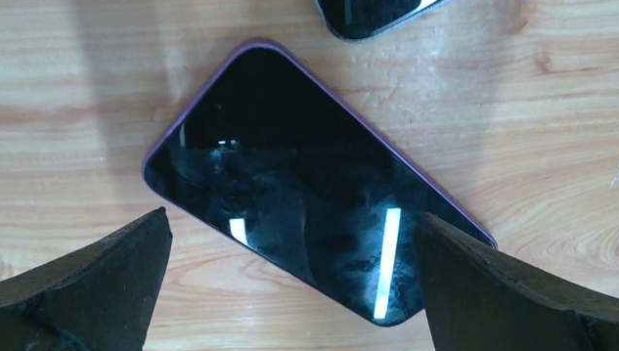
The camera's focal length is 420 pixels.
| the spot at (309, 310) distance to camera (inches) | 8.3 |
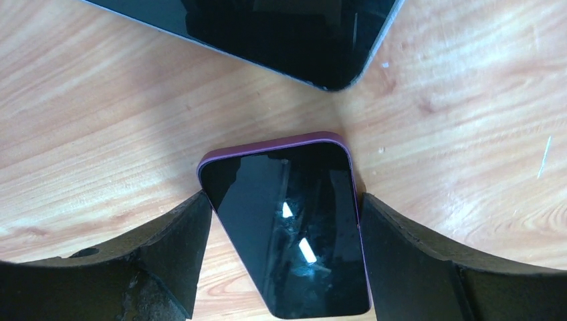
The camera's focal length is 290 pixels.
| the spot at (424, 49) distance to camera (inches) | 4.2 |
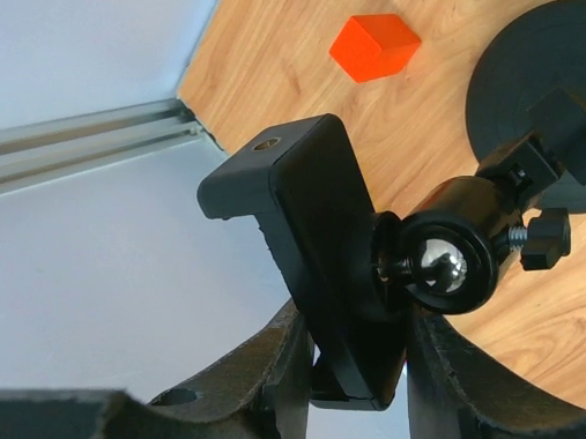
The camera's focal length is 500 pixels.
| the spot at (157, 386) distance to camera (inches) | 13.7 |
